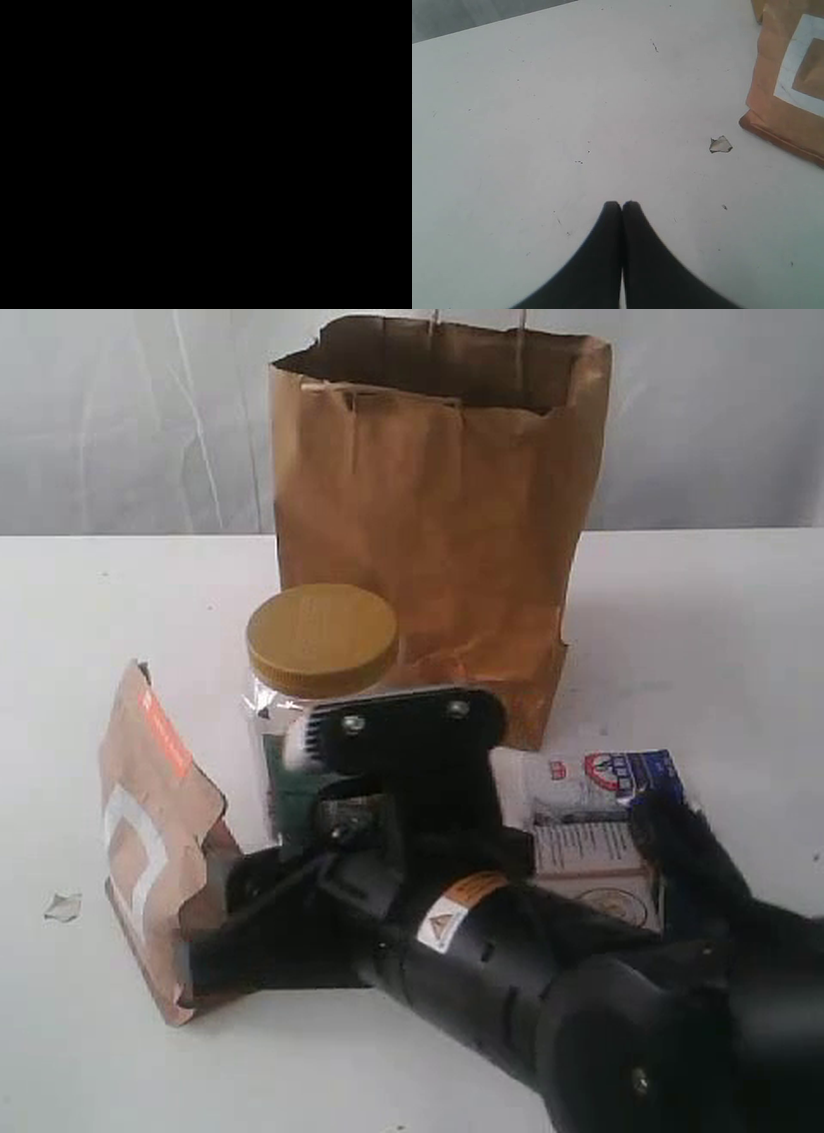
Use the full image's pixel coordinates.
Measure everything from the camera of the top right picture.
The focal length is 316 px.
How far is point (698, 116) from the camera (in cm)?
34.8
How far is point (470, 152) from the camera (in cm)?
38.1
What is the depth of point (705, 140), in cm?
32.2
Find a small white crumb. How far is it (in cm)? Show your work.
Position in the image: (720, 145)
Opposite edges: (710, 144), (730, 143)
Apparent size = sqrt((730 - 710)**2 + (144 - 143)**2) = 20 px
Physical size ~ 1.9 cm
Depth = focal length * physical size / apparent size = 316 * 1.9 / 20 = 30.0 cm
